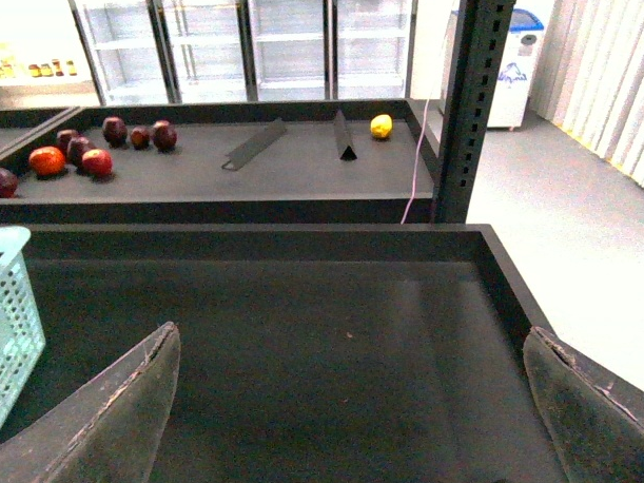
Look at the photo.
Prompt: What distance is there between point x=112, y=442 and point x=41, y=121, in metres?
Response: 1.832

Prompt: Distance of point x=94, y=432 from the lens, in metres?
Response: 0.066

Prompt: How far does the camera sit from point x=115, y=462, in metres?
Response: 0.072

Prompt: closer to camera: point x=88, y=416 or point x=41, y=121?
Response: point x=88, y=416

